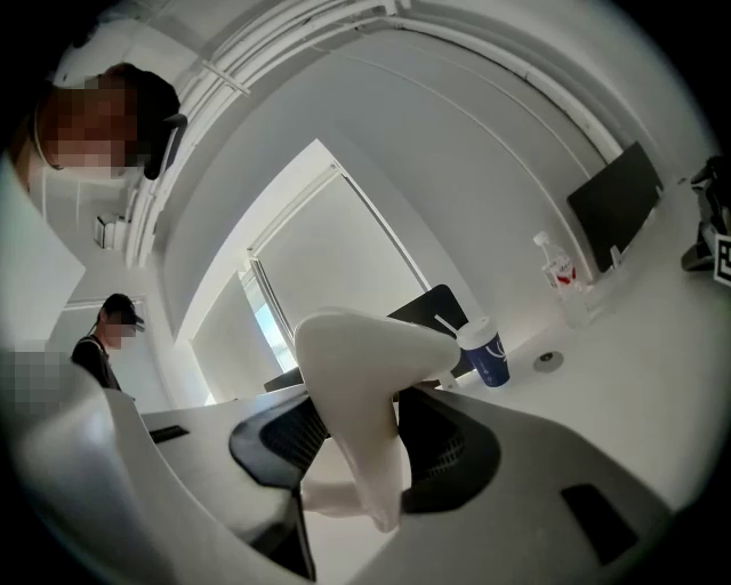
**Question:** The blue-and-white cup seen at x=488, y=352 closer than 20 in to the lens? Answer yes or no.
**Answer:** yes

**Question:** Which has the larger distance to the camera, point x=350, y=249 or point x=522, y=343?
**Answer:** point x=350, y=249

**Question:** How far back from the lens is point x=407, y=208?
**Answer:** 19.3 in

